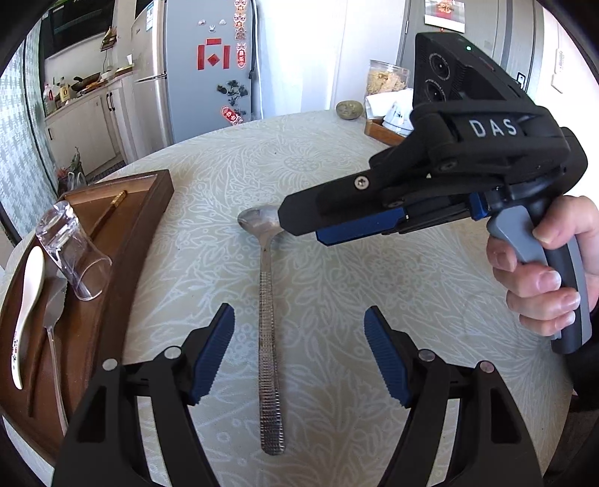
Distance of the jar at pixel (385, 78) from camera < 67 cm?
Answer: yes
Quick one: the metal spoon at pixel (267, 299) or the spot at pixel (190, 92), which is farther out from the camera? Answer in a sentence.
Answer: From the camera's viewpoint, the farther of the spot at pixel (190, 92) and the metal spoon at pixel (267, 299) is the spot at pixel (190, 92).
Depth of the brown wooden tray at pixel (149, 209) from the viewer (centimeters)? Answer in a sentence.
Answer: From the lens, the brown wooden tray at pixel (149, 209) is about 16.4 cm away.
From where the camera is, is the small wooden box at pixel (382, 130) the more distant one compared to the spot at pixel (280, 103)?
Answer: no
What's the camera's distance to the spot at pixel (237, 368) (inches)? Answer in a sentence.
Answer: Relative to the camera, the spot at pixel (237, 368) sits at a depth of 4.4 in.
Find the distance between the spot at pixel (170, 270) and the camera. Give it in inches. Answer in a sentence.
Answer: The camera is separated from the spot at pixel (170, 270) by 6.0 in.
